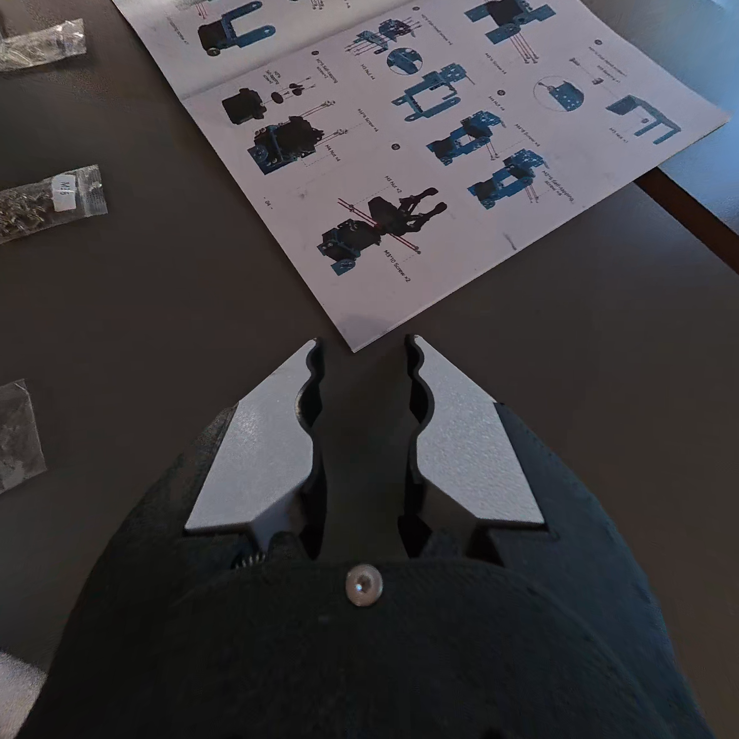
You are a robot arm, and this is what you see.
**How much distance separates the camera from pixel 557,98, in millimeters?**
203mm

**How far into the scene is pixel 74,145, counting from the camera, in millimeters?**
191mm

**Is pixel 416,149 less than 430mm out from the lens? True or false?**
true

